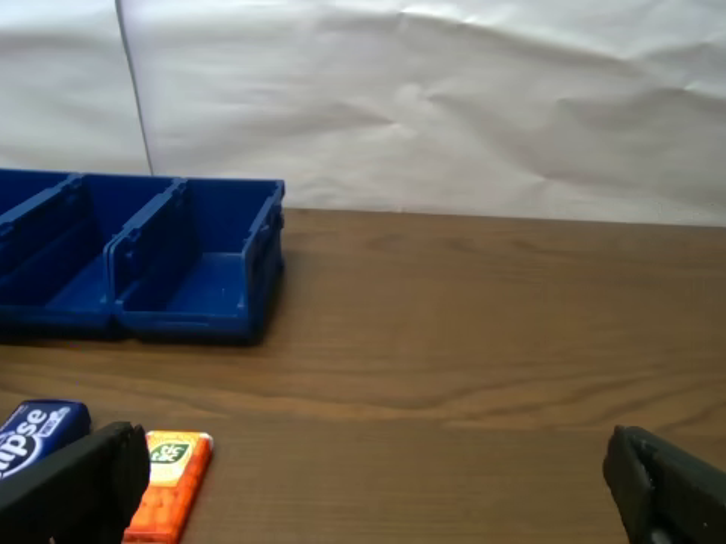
Which is more near to the fingers, the blue pack near (46, 423) or the orange pack near (180, 451)?
=> the orange pack
